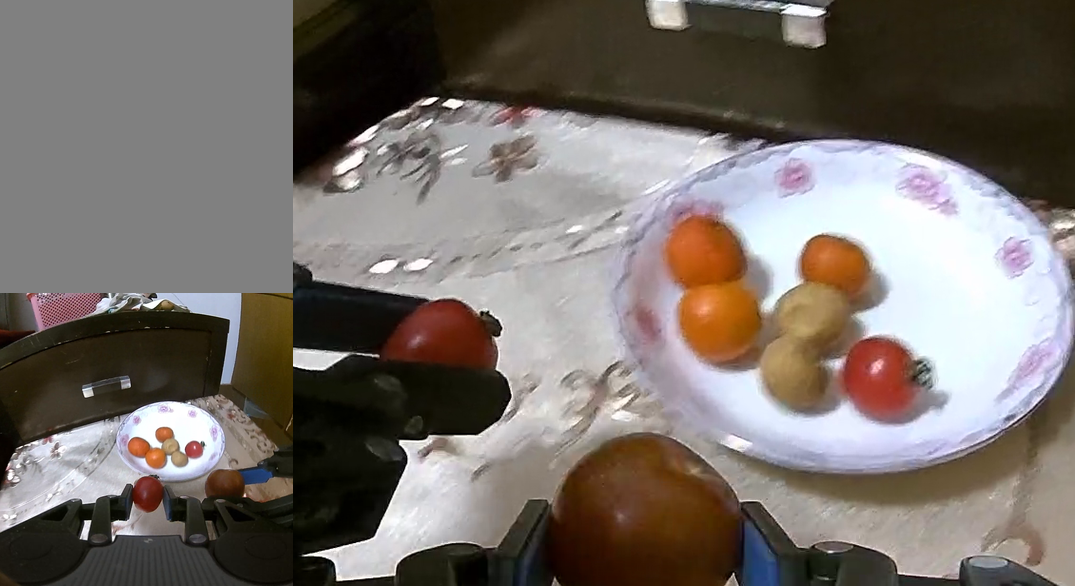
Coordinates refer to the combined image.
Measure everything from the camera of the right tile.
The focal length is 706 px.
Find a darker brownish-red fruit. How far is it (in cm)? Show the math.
Location: (642, 531)
Edge pixels: (549, 521), (738, 540)
Size in the image = sqrt((738 - 549)^2 + (540 - 521)^2) = 190 px
Actual size ≈ 3.4 cm
Distance from the camera = focal length * actual size / size in the image = 706 * 3.4 / 190 = 12.6 cm
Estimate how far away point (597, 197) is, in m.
0.37
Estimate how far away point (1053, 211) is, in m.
0.30
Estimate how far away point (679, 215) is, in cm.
31.0
